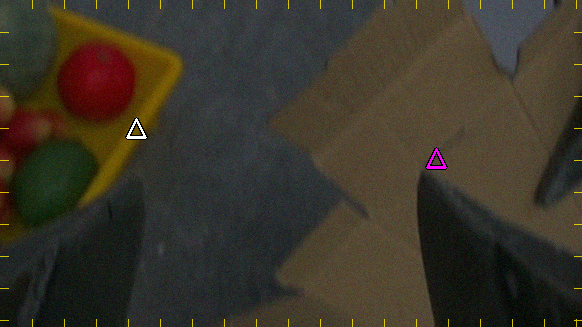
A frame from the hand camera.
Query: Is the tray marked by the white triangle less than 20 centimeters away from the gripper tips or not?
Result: nope
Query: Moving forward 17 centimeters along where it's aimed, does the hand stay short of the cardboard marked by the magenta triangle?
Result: nope
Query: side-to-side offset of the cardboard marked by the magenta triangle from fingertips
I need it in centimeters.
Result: right 7
